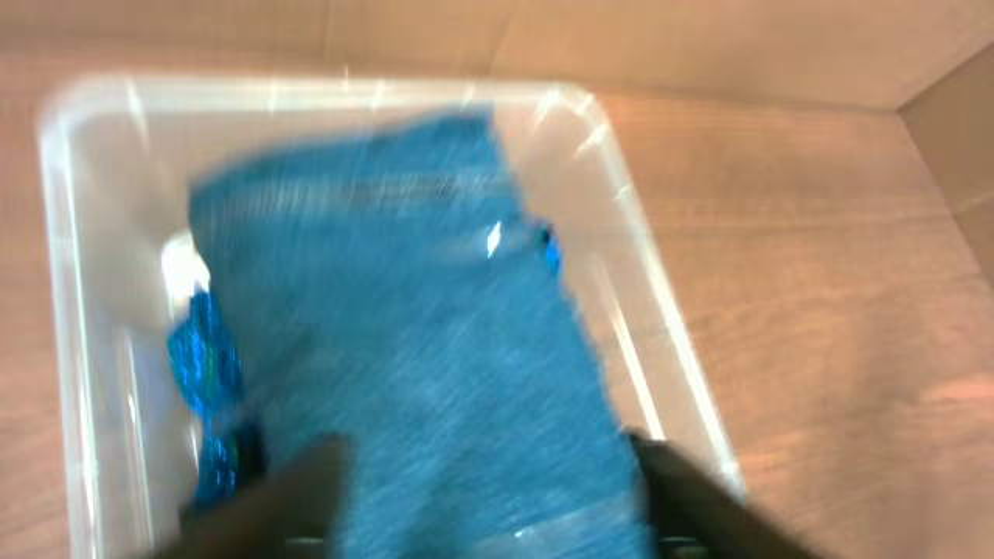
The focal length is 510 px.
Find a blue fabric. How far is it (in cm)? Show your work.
Position in the image: (375, 247)
Endpoints: (247, 397), (558, 283)
Apparent size = √((558 − 247)² + (397 − 283)²) = 331 px
True size ≈ 15.8 cm
Distance from the camera = focal length × true size / apparent size = 510 × 15.8 / 331 = 24.3 cm
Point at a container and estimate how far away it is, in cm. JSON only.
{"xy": [140, 131], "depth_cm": 21.6}
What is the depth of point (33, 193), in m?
0.30
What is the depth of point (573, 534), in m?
0.22
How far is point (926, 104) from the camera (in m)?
0.72
